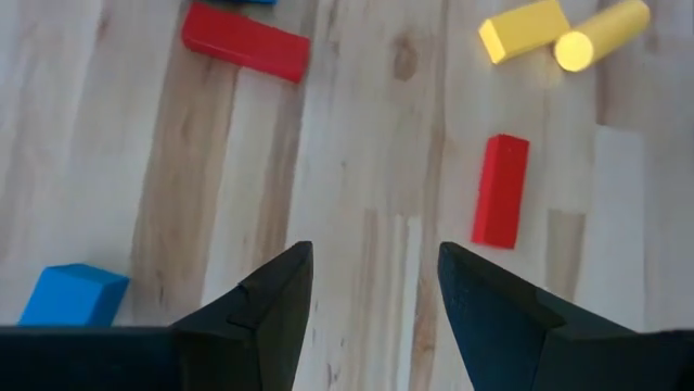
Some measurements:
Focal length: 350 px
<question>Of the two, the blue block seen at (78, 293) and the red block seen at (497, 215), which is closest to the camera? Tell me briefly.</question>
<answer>the blue block</answer>
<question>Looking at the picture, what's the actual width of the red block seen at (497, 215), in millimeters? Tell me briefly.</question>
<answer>Something like 28 mm.</answer>
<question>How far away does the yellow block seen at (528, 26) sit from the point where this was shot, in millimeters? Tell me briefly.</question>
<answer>Roughly 254 mm.</answer>
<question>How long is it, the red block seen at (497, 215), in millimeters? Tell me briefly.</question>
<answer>77 mm.</answer>
